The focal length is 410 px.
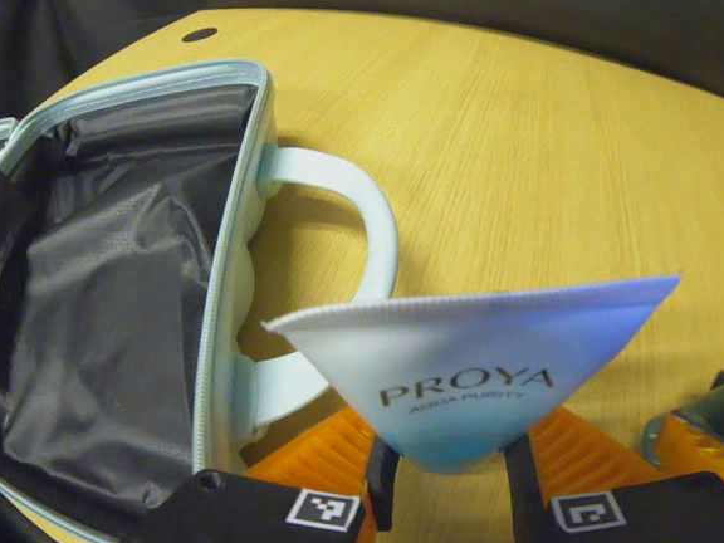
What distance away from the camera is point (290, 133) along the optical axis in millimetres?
294

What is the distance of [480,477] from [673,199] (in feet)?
0.849

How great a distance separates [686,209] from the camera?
22.3 cm

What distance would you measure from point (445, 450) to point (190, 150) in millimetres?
269

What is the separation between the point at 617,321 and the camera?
2.21 inches

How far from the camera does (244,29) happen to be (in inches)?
17.85

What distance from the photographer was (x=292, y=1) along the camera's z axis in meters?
0.482

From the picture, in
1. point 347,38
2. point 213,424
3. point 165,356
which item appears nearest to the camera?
point 213,424

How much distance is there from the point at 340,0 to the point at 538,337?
0.600 meters

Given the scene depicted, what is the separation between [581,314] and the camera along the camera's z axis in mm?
56

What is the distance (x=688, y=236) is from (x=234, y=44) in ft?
1.774

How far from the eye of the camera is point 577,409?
0.515 ft

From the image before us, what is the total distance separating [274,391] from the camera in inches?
5.53

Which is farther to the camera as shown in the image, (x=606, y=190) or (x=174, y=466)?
(x=606, y=190)

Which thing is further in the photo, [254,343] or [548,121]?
[548,121]

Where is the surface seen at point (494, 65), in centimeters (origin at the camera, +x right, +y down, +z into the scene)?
(13.0, -24.6, 35.5)

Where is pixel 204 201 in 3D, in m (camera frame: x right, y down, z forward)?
(-0.098, -0.044, 0.230)

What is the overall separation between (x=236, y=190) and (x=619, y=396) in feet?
0.670

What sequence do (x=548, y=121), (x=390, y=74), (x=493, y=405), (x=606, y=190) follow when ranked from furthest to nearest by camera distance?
(x=390, y=74)
(x=548, y=121)
(x=606, y=190)
(x=493, y=405)

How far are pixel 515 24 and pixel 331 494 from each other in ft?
1.827

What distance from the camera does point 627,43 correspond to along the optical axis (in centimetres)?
34.6

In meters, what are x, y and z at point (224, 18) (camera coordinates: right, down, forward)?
(-0.254, -0.439, 0.502)
